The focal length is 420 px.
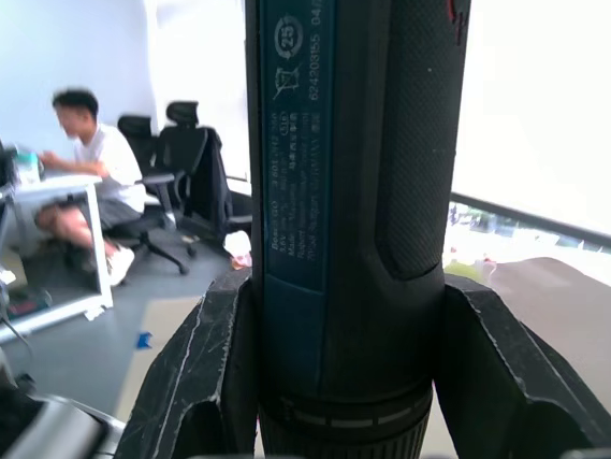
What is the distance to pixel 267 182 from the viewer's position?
0.069 meters

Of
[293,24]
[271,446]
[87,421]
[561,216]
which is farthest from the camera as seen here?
[561,216]

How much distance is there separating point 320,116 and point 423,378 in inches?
2.08

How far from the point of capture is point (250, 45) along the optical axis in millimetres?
67

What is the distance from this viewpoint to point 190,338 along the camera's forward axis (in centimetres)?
6.7

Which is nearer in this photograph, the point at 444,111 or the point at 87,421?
the point at 444,111

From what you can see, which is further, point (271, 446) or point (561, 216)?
point (561, 216)

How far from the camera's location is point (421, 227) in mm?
68

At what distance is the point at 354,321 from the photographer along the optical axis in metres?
0.070

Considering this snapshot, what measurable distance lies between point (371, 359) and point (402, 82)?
0.149 ft

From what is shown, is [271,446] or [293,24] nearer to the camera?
[293,24]

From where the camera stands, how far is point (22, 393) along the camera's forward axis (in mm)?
266

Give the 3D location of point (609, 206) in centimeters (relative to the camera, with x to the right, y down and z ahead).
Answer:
(64.6, -4.8, 87.9)

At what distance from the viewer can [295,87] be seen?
0.204 ft

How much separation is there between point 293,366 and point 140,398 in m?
0.026

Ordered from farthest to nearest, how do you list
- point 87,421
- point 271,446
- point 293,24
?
point 87,421
point 271,446
point 293,24

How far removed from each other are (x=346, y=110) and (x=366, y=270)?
0.025m

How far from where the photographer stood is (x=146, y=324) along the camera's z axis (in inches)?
23.56

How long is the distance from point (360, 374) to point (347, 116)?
1.71 inches

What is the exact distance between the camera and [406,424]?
80 mm

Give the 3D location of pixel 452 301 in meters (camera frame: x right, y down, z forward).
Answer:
(0.028, 0.014, 0.079)

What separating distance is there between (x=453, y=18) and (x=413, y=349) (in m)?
0.055

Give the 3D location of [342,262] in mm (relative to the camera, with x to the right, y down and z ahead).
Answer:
(6, 5, 67)
